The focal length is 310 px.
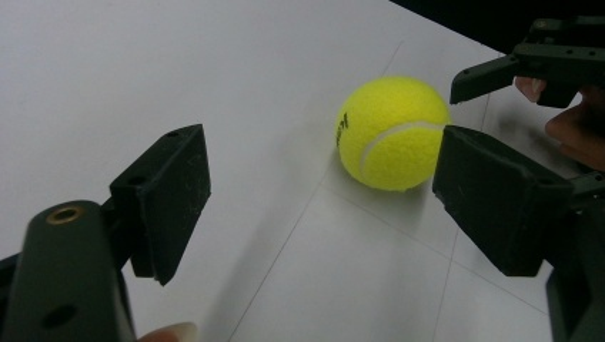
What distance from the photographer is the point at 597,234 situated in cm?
6.1

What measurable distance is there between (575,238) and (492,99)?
0.258 meters

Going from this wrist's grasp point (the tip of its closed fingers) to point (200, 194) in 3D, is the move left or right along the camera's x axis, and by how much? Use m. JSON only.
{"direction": "left", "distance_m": 0.037}

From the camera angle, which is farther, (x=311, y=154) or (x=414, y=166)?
(x=311, y=154)

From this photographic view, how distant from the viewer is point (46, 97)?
0.612 feet

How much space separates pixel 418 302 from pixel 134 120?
199 millimetres

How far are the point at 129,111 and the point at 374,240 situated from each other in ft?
0.562

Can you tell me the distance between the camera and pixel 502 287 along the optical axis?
0.187 m

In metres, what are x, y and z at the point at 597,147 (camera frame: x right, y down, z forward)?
(0.206, -0.017, 0.215)

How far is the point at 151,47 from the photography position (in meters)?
0.225

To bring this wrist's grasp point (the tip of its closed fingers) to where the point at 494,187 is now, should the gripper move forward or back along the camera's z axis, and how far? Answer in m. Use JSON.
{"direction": "back", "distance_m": 0.028}

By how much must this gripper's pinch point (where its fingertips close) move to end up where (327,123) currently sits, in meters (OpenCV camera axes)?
(0.013, -0.030, 0.117)

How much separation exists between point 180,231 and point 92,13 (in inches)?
9.23

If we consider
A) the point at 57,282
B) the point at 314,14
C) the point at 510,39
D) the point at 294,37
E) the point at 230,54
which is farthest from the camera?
the point at 510,39

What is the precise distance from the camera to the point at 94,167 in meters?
0.170

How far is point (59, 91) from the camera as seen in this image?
19.0 centimetres

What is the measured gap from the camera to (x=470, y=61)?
0.308 m

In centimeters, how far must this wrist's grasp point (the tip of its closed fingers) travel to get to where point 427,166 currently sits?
8.2

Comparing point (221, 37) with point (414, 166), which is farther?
point (221, 37)

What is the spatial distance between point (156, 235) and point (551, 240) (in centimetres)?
9.5

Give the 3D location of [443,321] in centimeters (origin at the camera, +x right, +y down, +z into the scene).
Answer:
(7.7, 8.2, 16.8)

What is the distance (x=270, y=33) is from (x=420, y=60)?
142mm

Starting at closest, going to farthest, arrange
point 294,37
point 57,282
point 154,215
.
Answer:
point 57,282 → point 154,215 → point 294,37

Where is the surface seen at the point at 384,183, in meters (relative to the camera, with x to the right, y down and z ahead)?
(0.045, 0.007, 0.170)

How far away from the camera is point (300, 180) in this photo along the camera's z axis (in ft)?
0.639

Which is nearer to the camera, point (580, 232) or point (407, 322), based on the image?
point (580, 232)

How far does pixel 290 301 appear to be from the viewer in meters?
0.156
